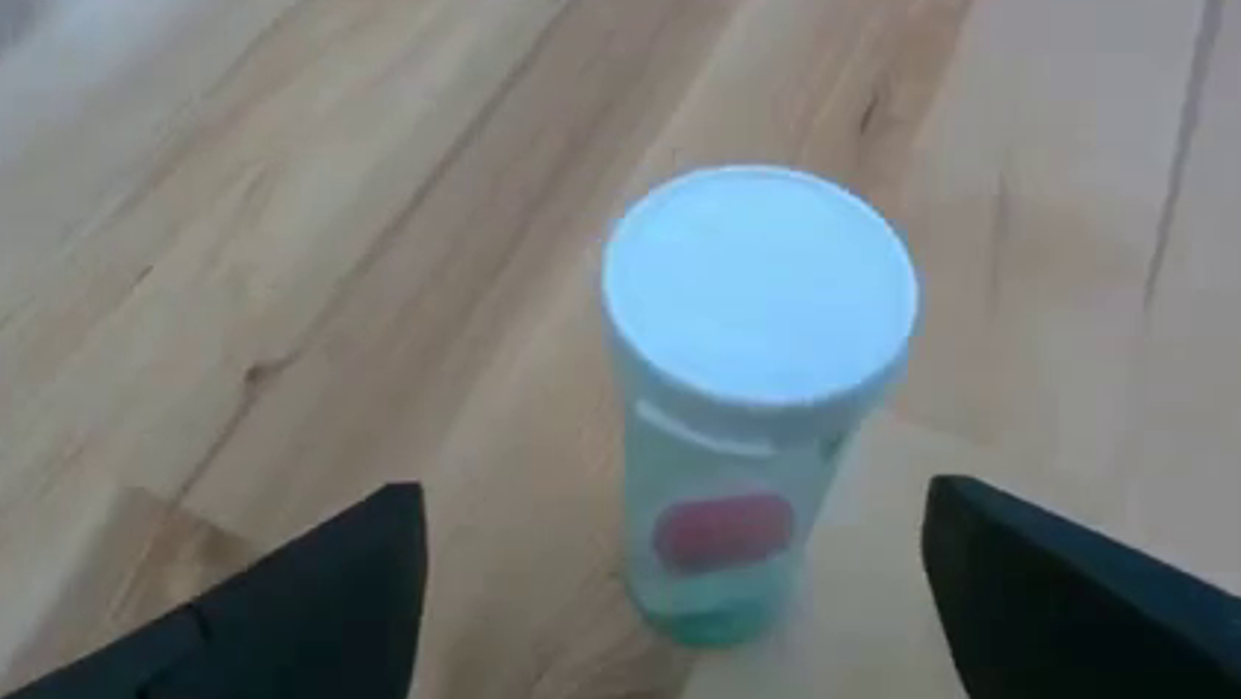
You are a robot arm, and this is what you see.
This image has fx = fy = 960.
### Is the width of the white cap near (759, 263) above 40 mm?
no

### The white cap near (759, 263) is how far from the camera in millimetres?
The camera is 83 mm from the white cap near (759, 263).

